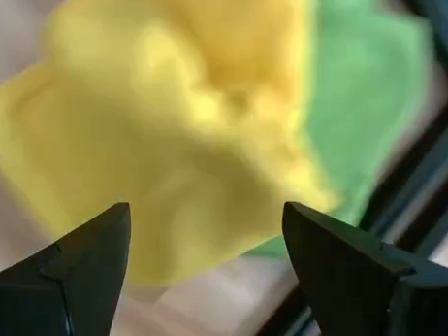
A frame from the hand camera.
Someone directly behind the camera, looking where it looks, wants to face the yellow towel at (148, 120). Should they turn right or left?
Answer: left
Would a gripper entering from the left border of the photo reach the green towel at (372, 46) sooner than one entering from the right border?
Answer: no
